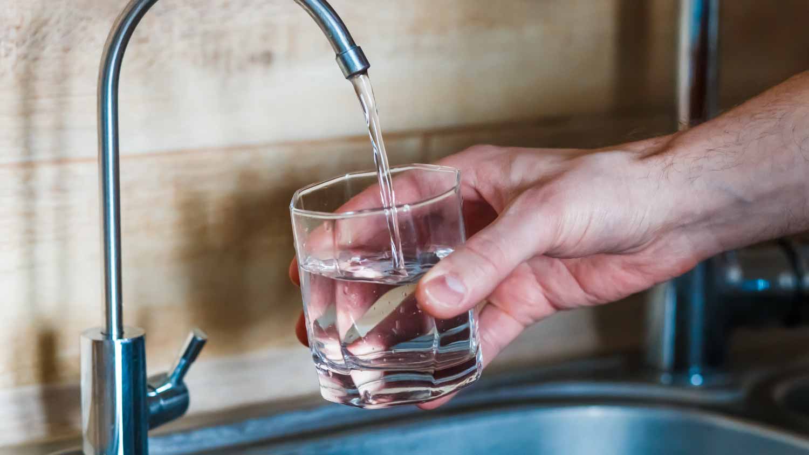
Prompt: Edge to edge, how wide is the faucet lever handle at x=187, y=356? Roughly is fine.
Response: about 9 mm

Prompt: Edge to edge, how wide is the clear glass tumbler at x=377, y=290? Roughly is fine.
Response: about 73 mm

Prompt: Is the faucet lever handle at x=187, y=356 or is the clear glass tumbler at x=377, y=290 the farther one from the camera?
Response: the faucet lever handle

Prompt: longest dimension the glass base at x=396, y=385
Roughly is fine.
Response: about 69 mm

